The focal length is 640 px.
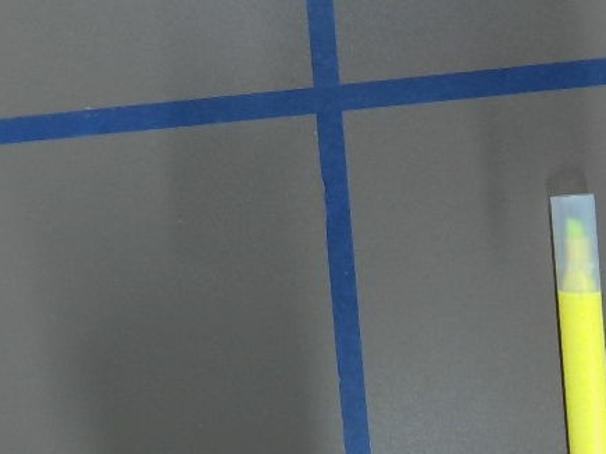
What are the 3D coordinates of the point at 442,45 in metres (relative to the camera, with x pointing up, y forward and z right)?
(0.069, 0.239, 0.053)

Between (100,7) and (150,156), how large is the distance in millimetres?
61

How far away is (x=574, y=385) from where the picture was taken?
0.24 meters

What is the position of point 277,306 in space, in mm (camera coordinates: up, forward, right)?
(-31, 255, -10)

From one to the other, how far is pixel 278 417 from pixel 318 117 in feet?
0.39

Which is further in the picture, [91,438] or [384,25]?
[91,438]

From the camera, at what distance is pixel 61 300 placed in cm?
26.5

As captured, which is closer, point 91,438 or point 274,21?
point 274,21

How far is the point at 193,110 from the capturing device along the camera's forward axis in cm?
25.1

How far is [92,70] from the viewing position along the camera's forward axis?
0.834 feet

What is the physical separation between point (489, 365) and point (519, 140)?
8.8 centimetres

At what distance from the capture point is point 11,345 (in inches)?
10.58

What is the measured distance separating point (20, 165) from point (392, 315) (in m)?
0.16

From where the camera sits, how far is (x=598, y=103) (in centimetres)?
23.4

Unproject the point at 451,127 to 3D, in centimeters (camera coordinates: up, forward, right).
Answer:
(3.8, 24.1, 5.6)

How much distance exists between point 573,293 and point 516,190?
43mm

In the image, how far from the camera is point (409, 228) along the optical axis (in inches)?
9.70

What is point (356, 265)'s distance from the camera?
25.0cm

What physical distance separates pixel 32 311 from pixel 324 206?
4.98 inches

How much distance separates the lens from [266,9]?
0.802ft
